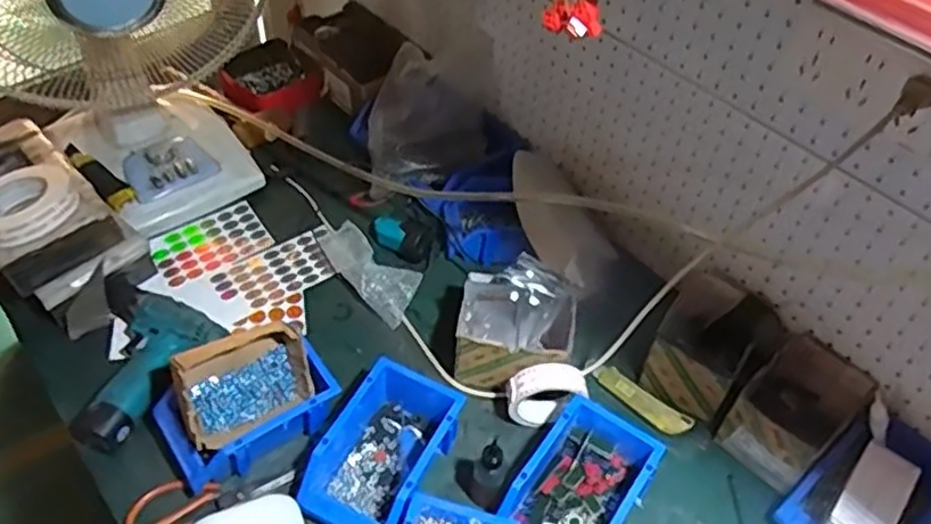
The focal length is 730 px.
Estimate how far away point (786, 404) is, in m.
0.81
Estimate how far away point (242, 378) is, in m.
0.76
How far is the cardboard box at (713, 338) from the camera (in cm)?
91.2
